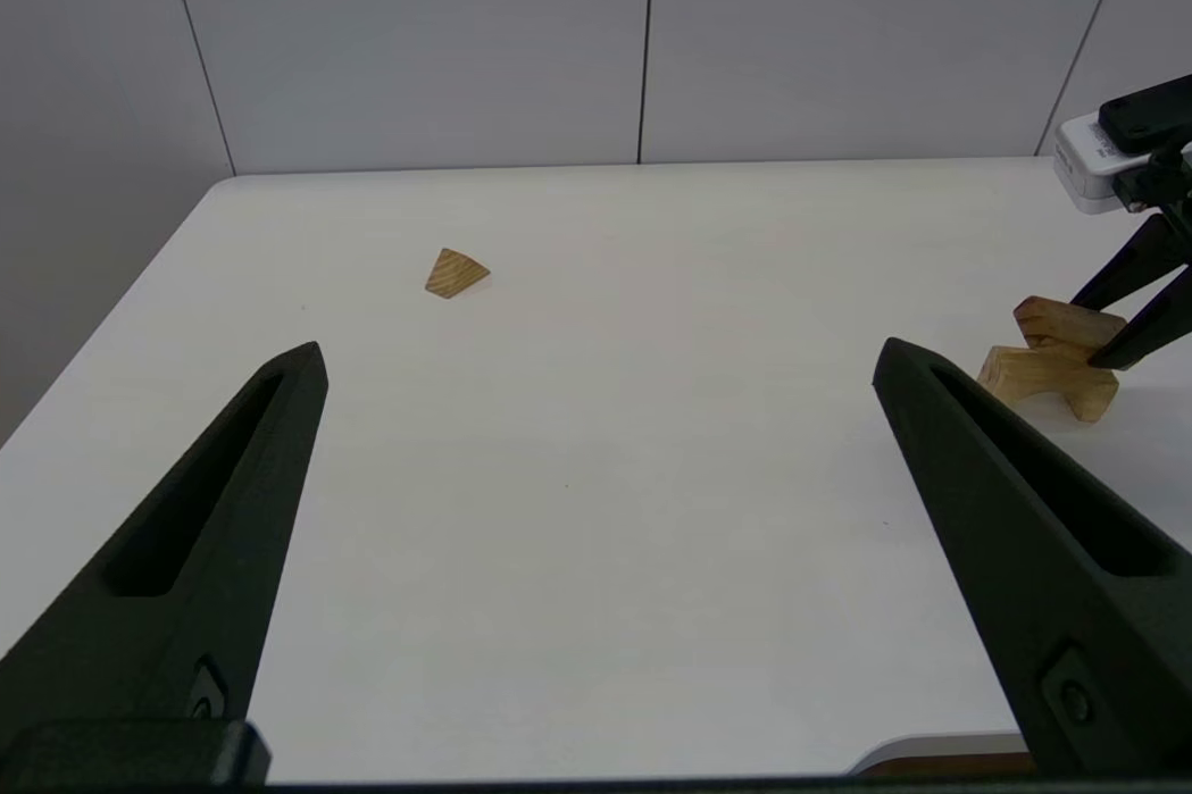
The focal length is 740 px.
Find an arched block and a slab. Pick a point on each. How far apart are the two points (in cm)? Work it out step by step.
Arched block: at (1039, 376), depth ≈ 40.4 cm
Slab: at (1061, 320), depth ≈ 38.2 cm
Offset across the image ≈ 2.9 cm
Depth offset = 40.4 - 38.2 = 2.2 cm
Distance = √(offset across the image² + depth offset²) = √(2.9² + 2.2²) = 3.6 cm
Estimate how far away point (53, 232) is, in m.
0.758
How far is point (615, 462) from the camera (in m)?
0.400
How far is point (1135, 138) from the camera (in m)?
0.309
